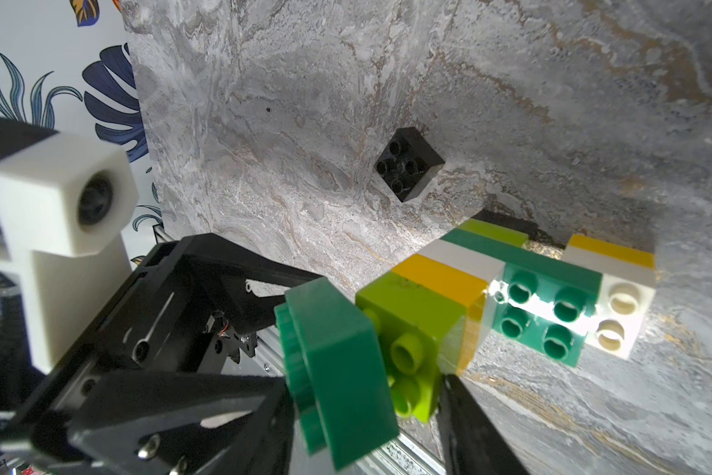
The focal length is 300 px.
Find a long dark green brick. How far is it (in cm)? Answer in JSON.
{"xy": [340, 373], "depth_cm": 8.0}
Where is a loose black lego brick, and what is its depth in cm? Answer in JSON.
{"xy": [408, 169], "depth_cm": 18.8}
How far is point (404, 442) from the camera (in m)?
0.28
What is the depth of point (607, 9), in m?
0.13
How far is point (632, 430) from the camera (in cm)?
16.1
